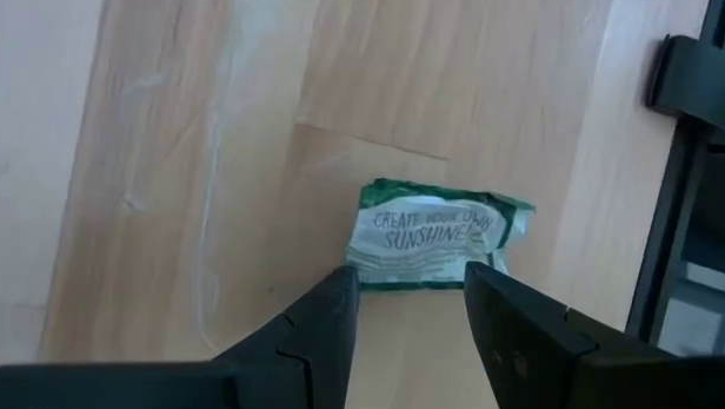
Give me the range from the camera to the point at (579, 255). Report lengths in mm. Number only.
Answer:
130
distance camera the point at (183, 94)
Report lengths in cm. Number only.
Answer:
9.4
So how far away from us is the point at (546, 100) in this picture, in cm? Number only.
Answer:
11.9
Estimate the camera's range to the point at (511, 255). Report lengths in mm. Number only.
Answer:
123
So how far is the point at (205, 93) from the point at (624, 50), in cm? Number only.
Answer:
13.2
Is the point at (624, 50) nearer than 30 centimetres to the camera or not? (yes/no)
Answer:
yes
